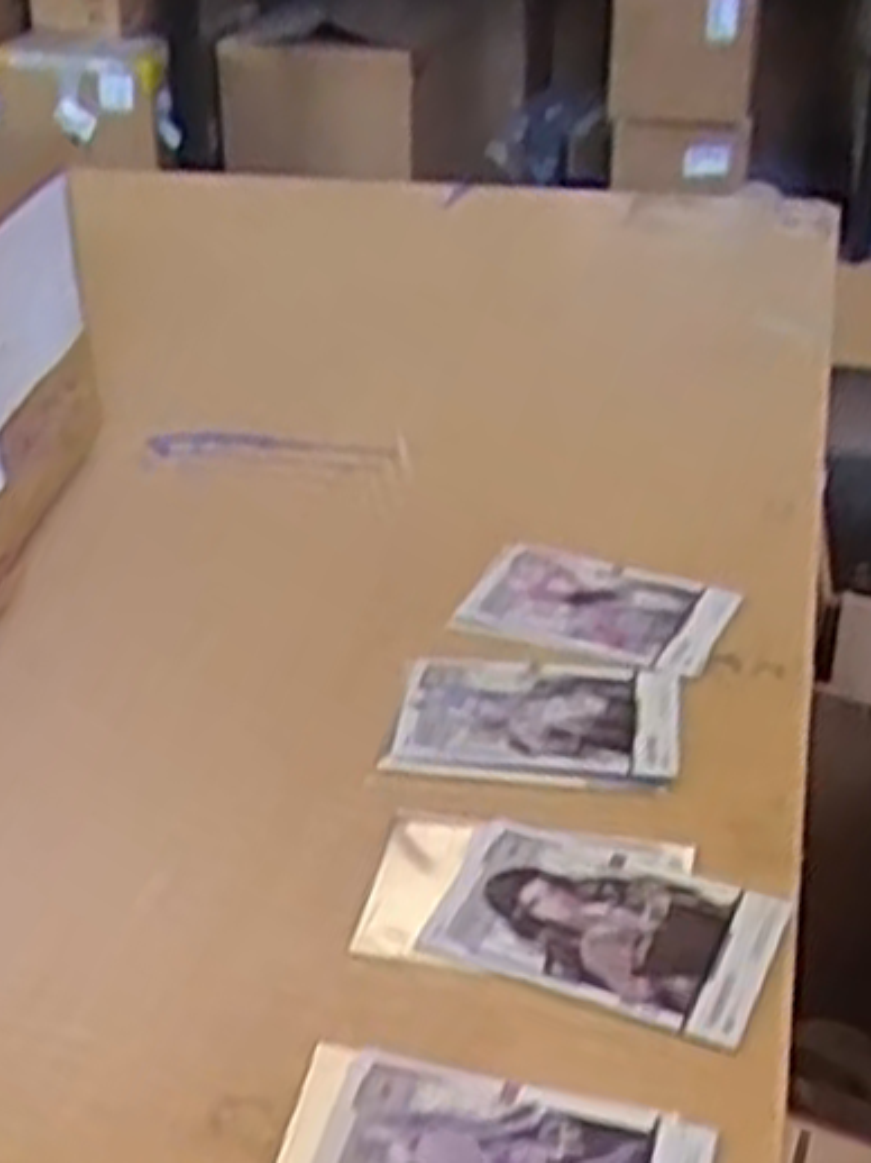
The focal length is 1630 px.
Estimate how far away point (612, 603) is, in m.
0.65
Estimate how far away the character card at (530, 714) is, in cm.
59.2
